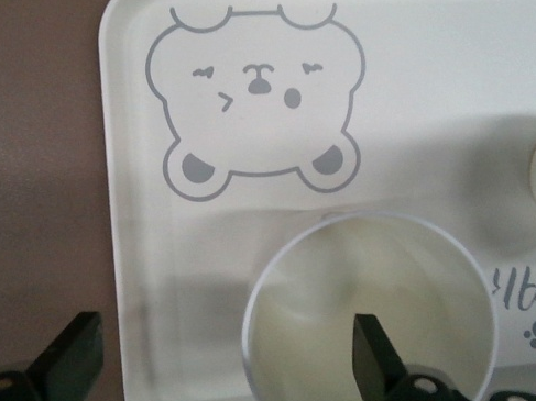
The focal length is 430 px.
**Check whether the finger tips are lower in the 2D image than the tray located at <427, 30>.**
Yes.

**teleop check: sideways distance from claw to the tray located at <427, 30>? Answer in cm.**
9.5 centimetres to the right.

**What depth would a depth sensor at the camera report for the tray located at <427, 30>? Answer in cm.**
20.8 centimetres.

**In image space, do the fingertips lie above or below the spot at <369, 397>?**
Above.

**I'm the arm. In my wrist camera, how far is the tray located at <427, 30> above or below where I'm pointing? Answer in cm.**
13.0 centimetres up.

